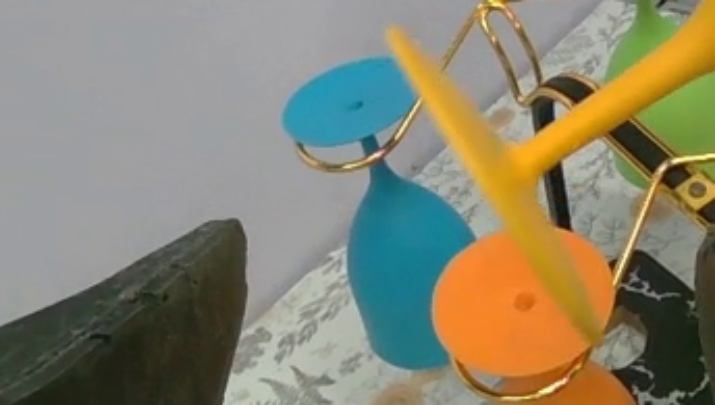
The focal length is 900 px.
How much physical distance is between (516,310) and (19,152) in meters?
0.411

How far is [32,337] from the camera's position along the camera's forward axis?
101 mm

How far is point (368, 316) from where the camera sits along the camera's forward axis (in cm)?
52.3

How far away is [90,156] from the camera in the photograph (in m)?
0.672

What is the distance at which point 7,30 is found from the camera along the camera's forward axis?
608 millimetres

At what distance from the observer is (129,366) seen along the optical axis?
0.351 feet

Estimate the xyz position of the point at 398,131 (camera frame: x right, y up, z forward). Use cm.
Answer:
(2.1, 3.5, 43.3)

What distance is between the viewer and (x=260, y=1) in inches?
28.05

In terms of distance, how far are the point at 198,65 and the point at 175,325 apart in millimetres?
600

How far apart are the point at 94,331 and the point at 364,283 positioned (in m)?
0.409

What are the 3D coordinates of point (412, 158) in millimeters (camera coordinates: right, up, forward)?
(56, 43, 872)

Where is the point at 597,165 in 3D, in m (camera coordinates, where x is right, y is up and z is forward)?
(0.215, 0.033, 0.779)

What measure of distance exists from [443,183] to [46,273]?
1.149 feet

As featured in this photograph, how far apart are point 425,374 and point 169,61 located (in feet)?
0.997

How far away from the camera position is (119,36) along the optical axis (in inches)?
25.79

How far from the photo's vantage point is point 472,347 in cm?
35.4

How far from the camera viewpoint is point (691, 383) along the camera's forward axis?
56.7 centimetres
